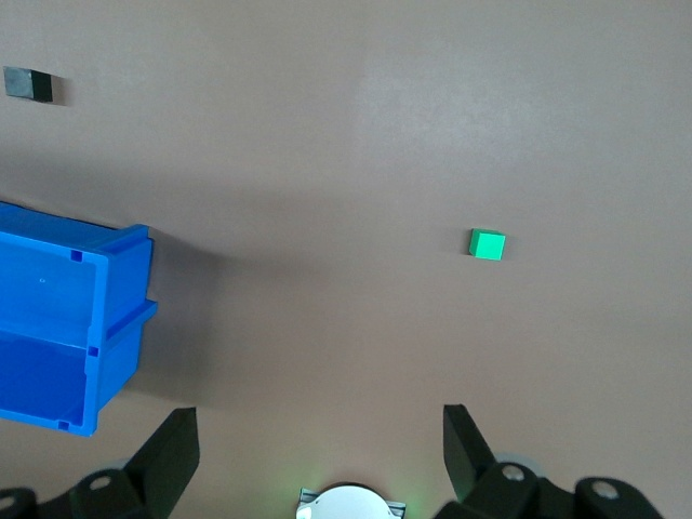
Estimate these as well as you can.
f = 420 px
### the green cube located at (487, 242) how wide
4.4 cm

